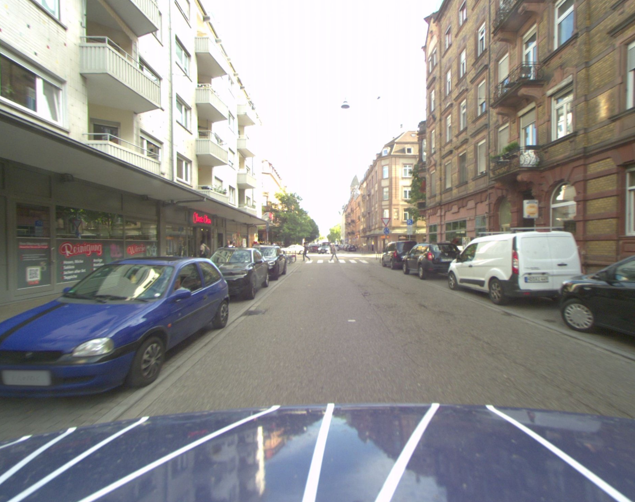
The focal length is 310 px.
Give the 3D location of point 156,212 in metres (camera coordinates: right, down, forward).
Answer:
(-7.01, -1.70, 13.92)

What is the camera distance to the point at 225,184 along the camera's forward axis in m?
21.7

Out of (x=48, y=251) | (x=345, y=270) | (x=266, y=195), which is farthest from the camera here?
(x=266, y=195)

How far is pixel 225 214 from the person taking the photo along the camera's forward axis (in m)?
20.3

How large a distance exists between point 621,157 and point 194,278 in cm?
1225

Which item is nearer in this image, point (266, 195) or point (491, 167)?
point (491, 167)

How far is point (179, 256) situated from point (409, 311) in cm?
1603

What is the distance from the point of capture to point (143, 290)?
16.8ft

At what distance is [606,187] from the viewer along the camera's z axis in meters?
9.44

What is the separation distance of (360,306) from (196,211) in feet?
41.8

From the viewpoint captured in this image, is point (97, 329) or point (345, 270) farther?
point (345, 270)

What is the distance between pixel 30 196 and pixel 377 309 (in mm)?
9204

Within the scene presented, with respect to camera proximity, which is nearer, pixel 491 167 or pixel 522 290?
pixel 522 290

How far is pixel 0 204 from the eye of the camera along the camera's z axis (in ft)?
24.3

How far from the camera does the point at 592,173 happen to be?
391 inches

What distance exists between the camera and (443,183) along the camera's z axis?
75.8 feet

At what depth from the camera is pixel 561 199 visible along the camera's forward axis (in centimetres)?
1203

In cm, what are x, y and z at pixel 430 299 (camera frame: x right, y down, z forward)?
(349, 147, 932)

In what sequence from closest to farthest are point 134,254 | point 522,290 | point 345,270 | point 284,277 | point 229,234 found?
point 522,290 → point 134,254 → point 284,277 → point 345,270 → point 229,234

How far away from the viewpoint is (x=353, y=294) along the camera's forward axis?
10238 millimetres

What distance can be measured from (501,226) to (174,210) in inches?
659

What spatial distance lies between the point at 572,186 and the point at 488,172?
6.28m

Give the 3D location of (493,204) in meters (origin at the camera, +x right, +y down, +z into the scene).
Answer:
(9.27, -2.42, 15.82)
